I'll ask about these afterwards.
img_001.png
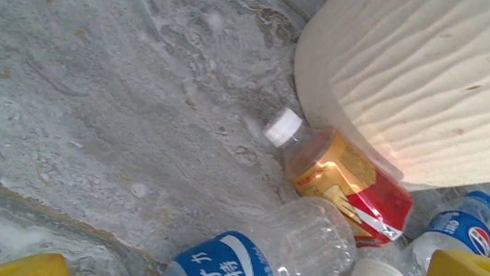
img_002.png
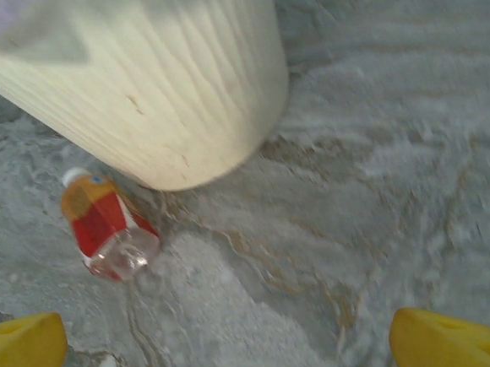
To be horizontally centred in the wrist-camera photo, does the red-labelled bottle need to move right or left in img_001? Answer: left
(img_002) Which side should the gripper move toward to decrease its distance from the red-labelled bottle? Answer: left
